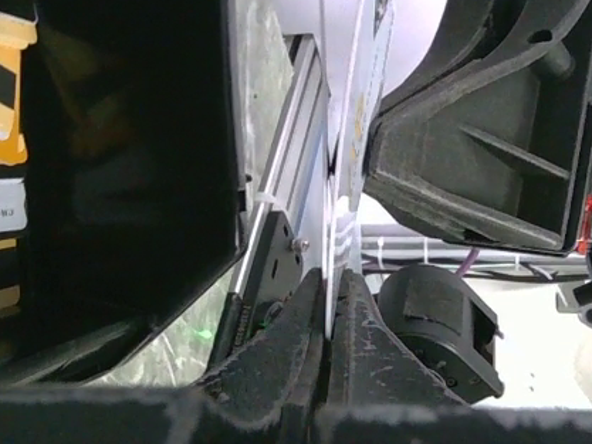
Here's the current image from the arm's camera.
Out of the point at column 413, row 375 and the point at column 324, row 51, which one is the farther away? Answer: The point at column 324, row 51
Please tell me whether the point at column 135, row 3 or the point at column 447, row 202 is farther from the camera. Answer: The point at column 135, row 3
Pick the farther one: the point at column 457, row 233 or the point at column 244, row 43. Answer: The point at column 244, row 43
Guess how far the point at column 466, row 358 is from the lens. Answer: 33.0 centimetres
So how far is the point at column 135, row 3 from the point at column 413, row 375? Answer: 16.3 centimetres
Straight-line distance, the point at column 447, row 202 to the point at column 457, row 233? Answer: 3.7 centimetres
